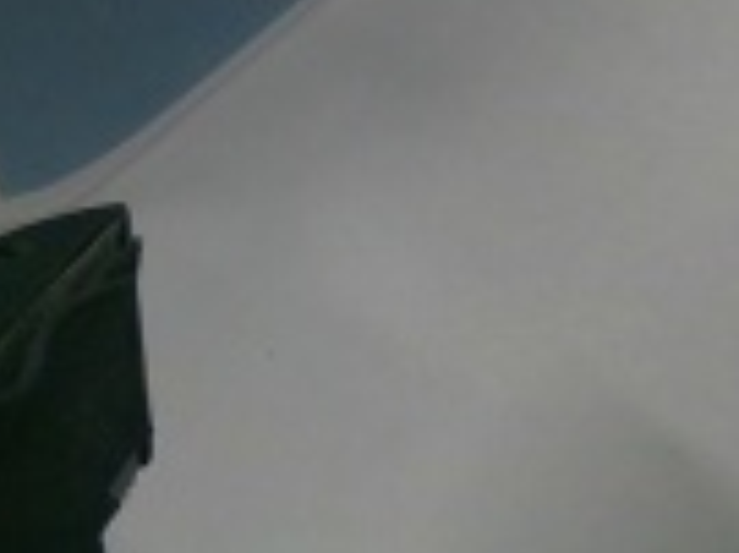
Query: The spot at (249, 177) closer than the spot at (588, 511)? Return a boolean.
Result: False
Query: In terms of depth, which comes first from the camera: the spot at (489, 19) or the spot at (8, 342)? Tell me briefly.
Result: The spot at (8, 342) is closer.
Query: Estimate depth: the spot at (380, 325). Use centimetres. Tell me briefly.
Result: I'd estimate 15.6 centimeters.
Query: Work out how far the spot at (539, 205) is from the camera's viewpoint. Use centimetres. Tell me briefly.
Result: 16.1 centimeters.
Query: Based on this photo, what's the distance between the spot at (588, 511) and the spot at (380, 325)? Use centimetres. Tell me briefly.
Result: Roughly 3.6 centimeters.
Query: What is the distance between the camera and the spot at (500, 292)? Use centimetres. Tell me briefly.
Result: Approximately 15.6 centimeters.
